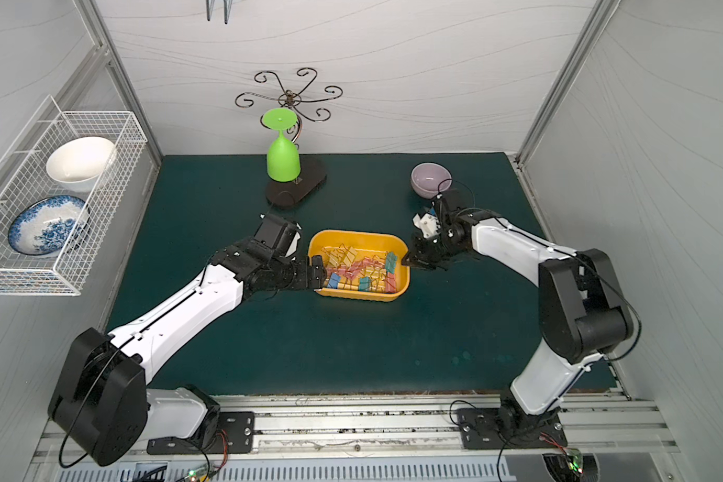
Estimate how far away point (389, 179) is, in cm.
118.4
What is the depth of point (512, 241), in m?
0.61
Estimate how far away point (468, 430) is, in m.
0.75
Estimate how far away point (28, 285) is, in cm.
57.5
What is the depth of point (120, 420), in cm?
40.3
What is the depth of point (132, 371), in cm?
41.1
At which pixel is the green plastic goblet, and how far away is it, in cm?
(284, 155), 91.4 cm
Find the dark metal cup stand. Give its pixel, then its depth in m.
(313, 174), 1.183 m
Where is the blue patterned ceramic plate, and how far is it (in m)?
(54, 224), 0.666 m
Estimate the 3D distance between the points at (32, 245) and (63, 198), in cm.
8.8
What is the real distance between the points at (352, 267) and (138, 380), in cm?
61.8
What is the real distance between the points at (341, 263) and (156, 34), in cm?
73.3
